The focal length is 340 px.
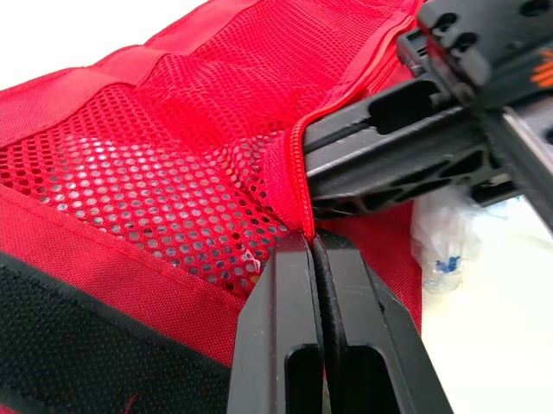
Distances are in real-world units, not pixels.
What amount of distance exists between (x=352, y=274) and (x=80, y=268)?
0.243 feet

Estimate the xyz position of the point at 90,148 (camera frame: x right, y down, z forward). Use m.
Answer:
(-0.068, -0.022, 0.122)

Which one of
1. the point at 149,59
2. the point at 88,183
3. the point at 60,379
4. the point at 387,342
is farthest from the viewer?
the point at 149,59

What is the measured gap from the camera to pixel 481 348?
109 millimetres

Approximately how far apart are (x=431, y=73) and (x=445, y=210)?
5.2 cm

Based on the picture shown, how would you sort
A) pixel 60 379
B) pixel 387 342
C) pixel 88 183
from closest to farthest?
pixel 387 342 → pixel 60 379 → pixel 88 183

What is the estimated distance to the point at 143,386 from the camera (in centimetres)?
8.3

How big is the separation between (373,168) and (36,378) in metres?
0.099

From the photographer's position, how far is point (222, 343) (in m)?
0.090

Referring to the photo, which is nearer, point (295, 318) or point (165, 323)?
point (295, 318)

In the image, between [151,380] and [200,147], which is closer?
[151,380]

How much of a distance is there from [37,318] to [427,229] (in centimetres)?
12.6

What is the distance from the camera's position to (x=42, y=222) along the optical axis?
100 millimetres

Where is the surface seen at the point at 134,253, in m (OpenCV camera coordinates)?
(-0.041, 0.013, 0.097)

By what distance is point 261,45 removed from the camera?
0.187m

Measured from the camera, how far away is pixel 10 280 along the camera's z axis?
8.9 cm

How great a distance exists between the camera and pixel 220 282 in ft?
0.314

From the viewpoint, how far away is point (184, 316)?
91 millimetres

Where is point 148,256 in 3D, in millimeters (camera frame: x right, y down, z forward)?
(-37, 14, 97)

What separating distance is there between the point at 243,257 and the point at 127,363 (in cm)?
4.0

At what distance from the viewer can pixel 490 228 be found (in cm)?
12.9

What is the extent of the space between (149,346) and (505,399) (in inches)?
4.09

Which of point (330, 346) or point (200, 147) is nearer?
point (330, 346)
